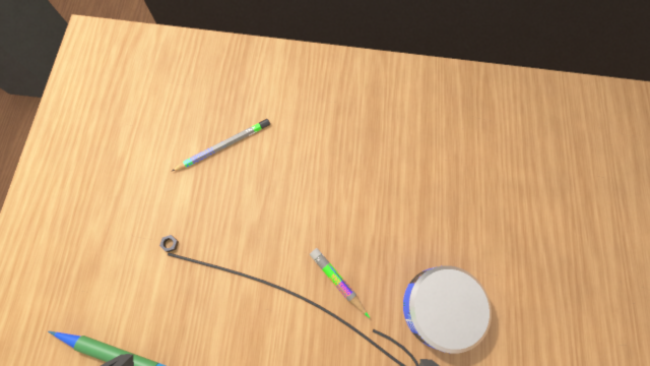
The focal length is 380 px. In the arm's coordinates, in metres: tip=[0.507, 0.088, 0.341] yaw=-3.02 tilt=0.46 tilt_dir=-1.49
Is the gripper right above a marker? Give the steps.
Marker: at (337, 280)
Going straight down, the gripper lands at: (295, 319)
Error right in the image ≈ 0.043 m
Error up in the image ≈ 0.041 m
Image right, in the arm's axes = (cos(yaw), sin(yaw)) = (cos(-3.02), sin(-3.02)) = (-0.993, -0.121)
Image up, in the arm's axes = (-sin(yaw), cos(yaw)) = (0.121, -0.993)
Move = error right · image right + error up · image up = 0.043 · (-0.993, -0.121) + 0.041 · (0.121, -0.993) = (-0.038, -0.046) m
Goal = tip + move = (0.507, 0.088) + (-0.038, -0.046) = (0.469, 0.042) m
Distance to move = √((-0.038)² + (-0.046)²) = 0.060 m
Lined up (within 0.02 m)? 0.060 ≥ 0.02, so no
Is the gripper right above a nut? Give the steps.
Nut: at (165, 241)
Going straight down, the gripper lands at: (295, 319)
Error right in the image ≈ -0.147 m
Error up in the image ≈ 0.077 m
Image right, in the arm's axes = (cos(yaw), sin(yaw)) = (cos(-3.02), sin(-3.02)) = (-0.993, -0.121)
Image up, in the arm's axes = (-sin(yaw), cos(yaw)) = (0.121, -0.993)
Move = error right · image right + error up · image up = -0.147 · (-0.993, -0.121) + 0.077 · (0.121, -0.993) = (0.155, -0.059) m
Goal = tip + move = (0.507, 0.088) + (0.155, -0.059) = (0.662, 0.029) m
Distance to move = √(0.155² + (-0.059)²) = 0.166 m
Lined up (within 0.02 m)? 0.166 ≥ 0.02, so no
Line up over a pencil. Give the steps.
Pencil: at (222, 144)
Going straight down, the gripper lands at: (295, 319)
Error right in the image ≈ -0.094 m
Error up in the image ≈ 0.193 m
Image right, in the arm's axes = (cos(yaw), sin(yaw)) = (cos(-3.02), sin(-3.02)) = (-0.993, -0.121)
Image up, in the arm's axes = (-sin(yaw), cos(yaw)) = (0.121, -0.993)
Move = error right · image right + error up · image up = -0.094 · (-0.993, -0.121) + 0.193 · (0.121, -0.993) = (0.117, -0.180) m
Goal = tip + move = (0.507, 0.088) + (0.117, -0.180) = (0.624, -0.092) m
Distance to move = √(0.117² + (-0.180)²) = 0.215 m
Lined up before the move (within 0.02 m)? 0.215 ≥ 0.02, so no
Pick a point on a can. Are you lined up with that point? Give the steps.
Can: at (447, 309)
Going straight down, the gripper lands at: (295, 319)
Error right in the image ≈ 0.153 m
Error up in the image ≈ 0.014 m
Image right, in the arm's axes = (cos(yaw), sin(yaw)) = (cos(-3.02), sin(-3.02)) = (-0.993, -0.121)
Image up, in the arm's axes = (-sin(yaw), cos(yaw)) = (0.121, -0.993)
Move = error right · image right + error up · image up = 0.153 · (-0.993, -0.121) + 0.014 · (0.121, -0.993) = (-0.150, -0.032) m
Goal = tip + move = (0.507, 0.088) + (-0.150, -0.032) = (0.357, 0.056) m
Distance to move = √((-0.150)² + (-0.032)²) = 0.153 m
Lined up (within 0.02 m)? 0.153 ≥ 0.02, so no
